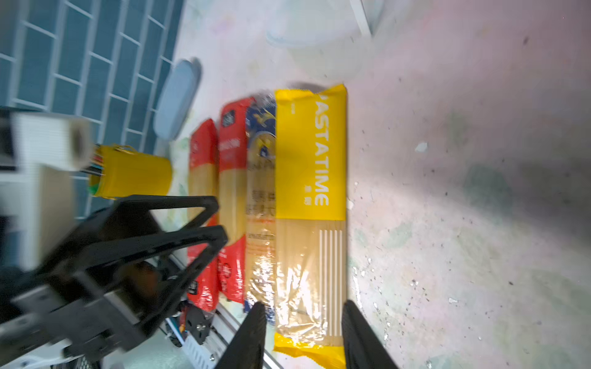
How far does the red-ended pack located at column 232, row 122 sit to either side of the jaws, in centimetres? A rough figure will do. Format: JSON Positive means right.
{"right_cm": -10}

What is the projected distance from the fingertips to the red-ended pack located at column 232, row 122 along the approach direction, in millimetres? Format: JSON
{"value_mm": 265}

